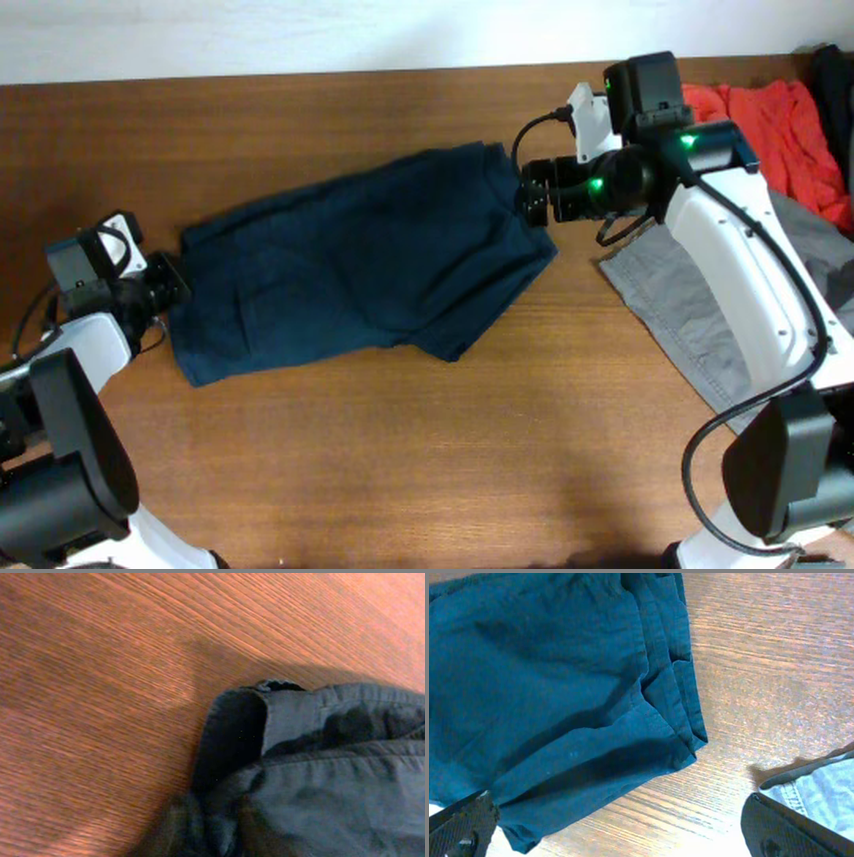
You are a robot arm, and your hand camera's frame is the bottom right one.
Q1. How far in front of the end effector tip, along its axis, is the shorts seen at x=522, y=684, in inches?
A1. 8.3in

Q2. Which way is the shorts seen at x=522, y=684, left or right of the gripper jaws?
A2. left

